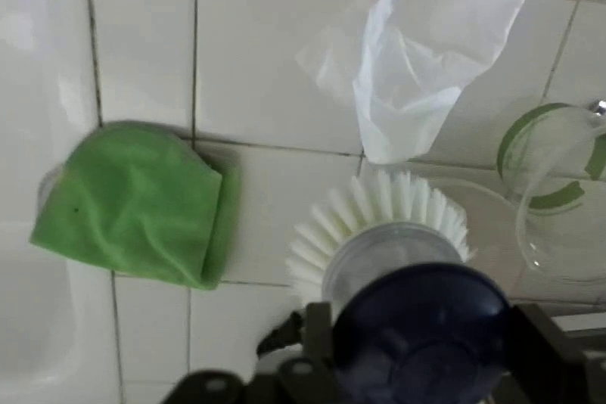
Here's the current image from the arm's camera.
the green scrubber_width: 0.114 metres
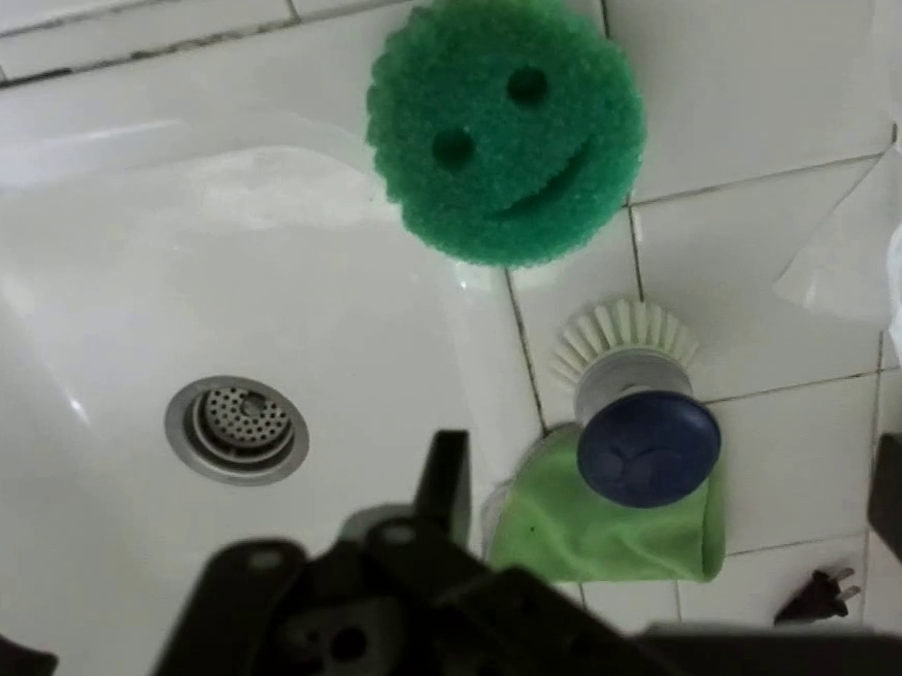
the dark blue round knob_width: 0.055 metres
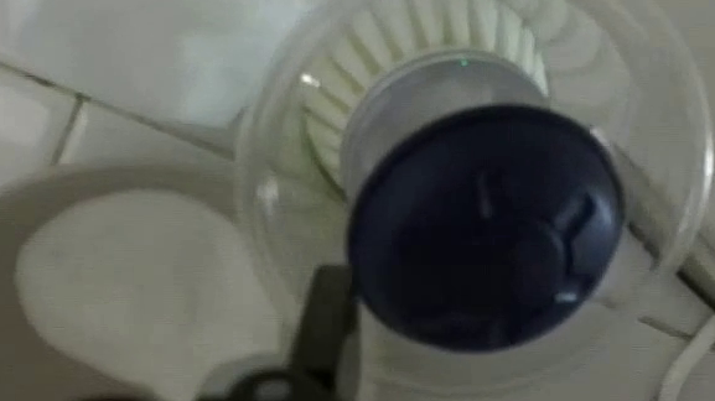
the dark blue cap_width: 0.053 metres
